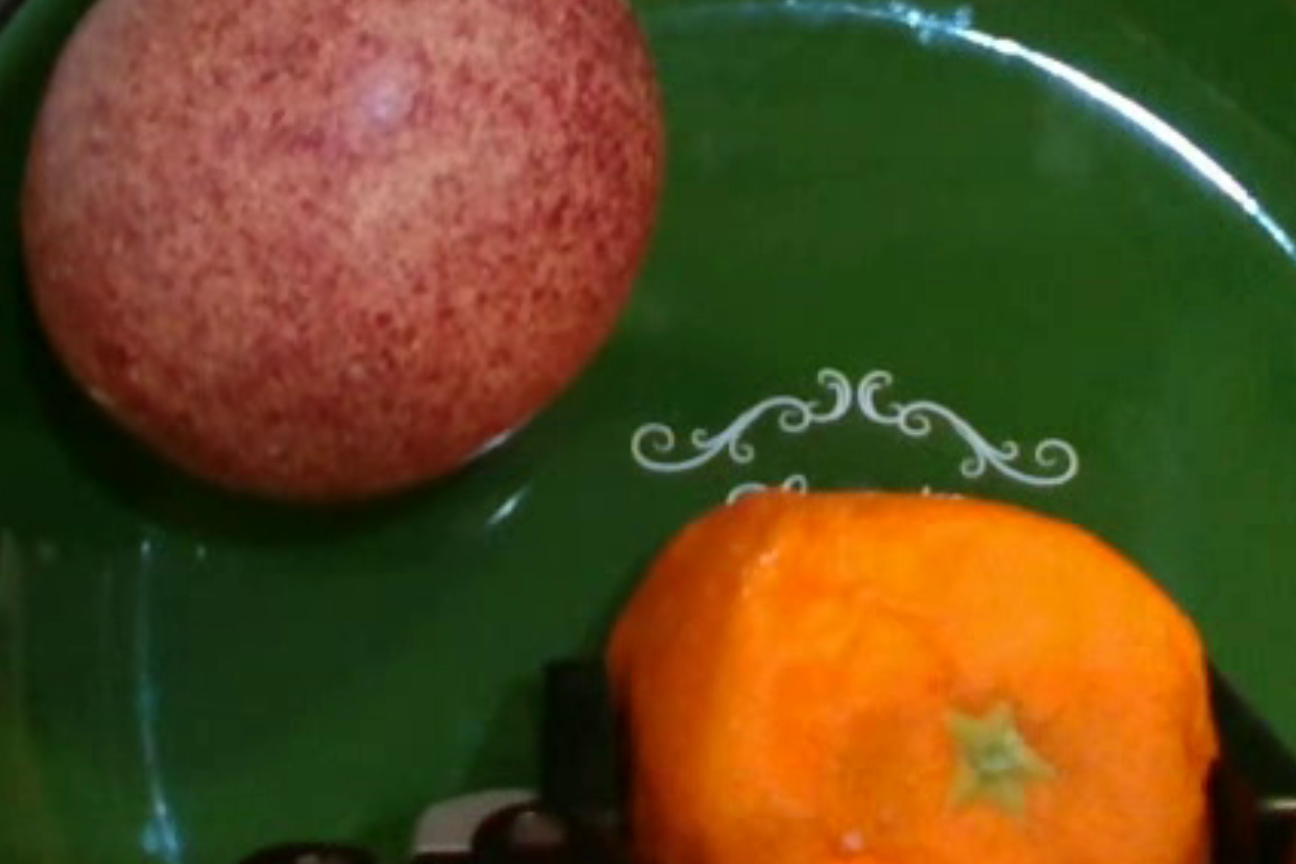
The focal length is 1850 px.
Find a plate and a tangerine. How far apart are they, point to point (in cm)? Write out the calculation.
Plate: pixel (1089, 148), depth ≈ 23.5 cm
Tangerine: pixel (932, 764), depth ≈ 15.0 cm
Difference across the image ≈ 7.3 cm
Depth difference = 23.5 - 15.0 = 8.5 cm
Total distance = √(difference across the image² + depth difference²) = √(7.3² + 8.5²) = 11.2 cm
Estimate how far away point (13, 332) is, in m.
0.201
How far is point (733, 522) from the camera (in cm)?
17.5
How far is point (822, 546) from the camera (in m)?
0.164
